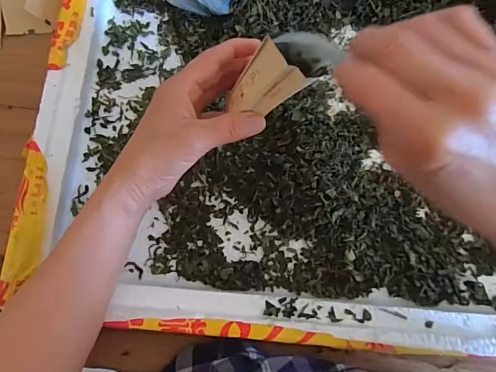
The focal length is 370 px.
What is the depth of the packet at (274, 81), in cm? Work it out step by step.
Endpoints: (282, 55), (227, 112)
Actual span ≈ 5.7 cm
Span in pixels = √((282 − 227)² + (112 − 55)²) = 79 px
Depth = focal length × actual span / span in pixels = 370 × 5.7 / 79 = 26.7 cm
